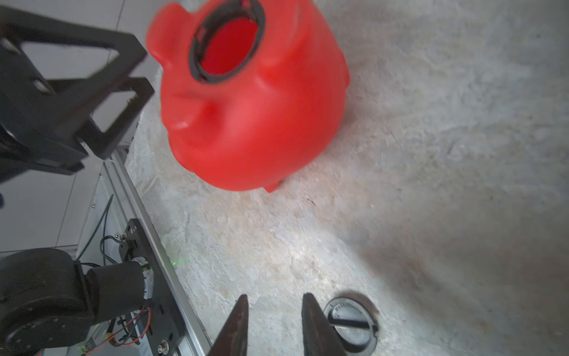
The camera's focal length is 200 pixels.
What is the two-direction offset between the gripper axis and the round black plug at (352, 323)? 0.054m to the right; 0.054m down
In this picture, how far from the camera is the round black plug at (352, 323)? 0.140m
